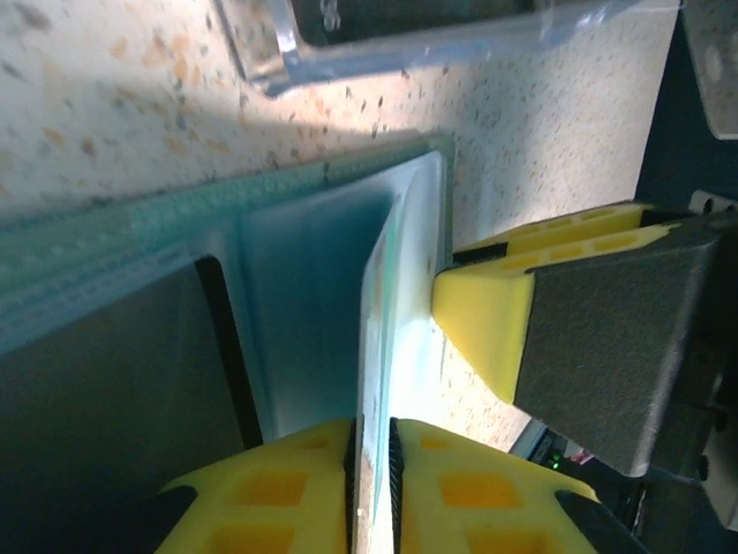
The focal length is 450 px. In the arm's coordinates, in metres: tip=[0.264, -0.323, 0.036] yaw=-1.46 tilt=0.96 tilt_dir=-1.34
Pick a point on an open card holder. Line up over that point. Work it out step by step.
Open card holder: at (104, 242)
Spot straight below the gripper: (299, 403)
Gap right in the image ~ -0.033 m
Gap up in the image ~ 0.048 m
Image right, in the arm's axes = (cos(yaw), sin(yaw)) = (cos(-1.46), sin(-1.46)) = (0.111, -0.994)
Image up, in the arm's axes = (-sin(yaw), cos(yaw)) = (0.994, 0.111)
Move = gap right * image right + gap up * image up = -0.033 * (0.111, -0.994) + 0.048 * (0.994, 0.111) = (0.044, 0.038) m
Goal = tip + move = (0.264, -0.323) + (0.044, 0.038) = (0.308, -0.285) m
Distance to move = sqrt(0.044**2 + 0.038**2) = 0.058 m
Already lined up (within 0.02 m)? 0.058 >= 0.02, so no
